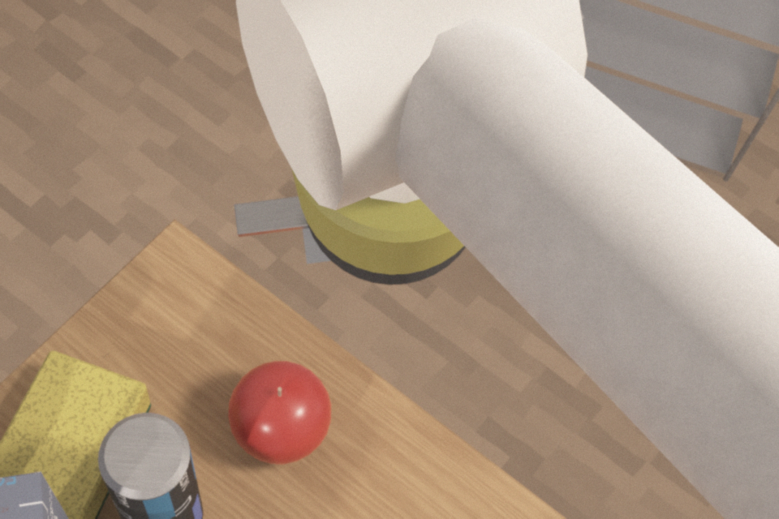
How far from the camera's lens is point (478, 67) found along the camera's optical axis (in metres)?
0.259

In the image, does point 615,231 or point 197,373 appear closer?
point 615,231

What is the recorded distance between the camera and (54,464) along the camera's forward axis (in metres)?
0.776

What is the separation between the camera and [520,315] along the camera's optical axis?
5.870ft

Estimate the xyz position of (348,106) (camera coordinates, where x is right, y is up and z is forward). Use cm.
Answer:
(-0.9, 3.4, 26.0)

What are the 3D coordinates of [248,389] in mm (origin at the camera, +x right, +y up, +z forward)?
(-95, -87, 788)

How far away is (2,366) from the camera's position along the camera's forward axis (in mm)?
1686

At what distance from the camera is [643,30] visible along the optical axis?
1852 mm

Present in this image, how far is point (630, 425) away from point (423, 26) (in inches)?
59.96

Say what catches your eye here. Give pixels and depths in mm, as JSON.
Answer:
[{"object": "can", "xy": [150, 469], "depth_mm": 680}]

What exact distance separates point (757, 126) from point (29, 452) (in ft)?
4.396

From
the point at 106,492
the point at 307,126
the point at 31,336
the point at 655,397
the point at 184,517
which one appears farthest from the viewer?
the point at 31,336

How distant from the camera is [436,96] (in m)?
0.260

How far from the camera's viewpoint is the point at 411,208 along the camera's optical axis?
35.9 cm

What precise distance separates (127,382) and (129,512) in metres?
0.125

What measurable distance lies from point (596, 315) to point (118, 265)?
5.266ft

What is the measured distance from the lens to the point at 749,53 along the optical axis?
1847 mm

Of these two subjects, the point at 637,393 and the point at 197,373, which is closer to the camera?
the point at 637,393
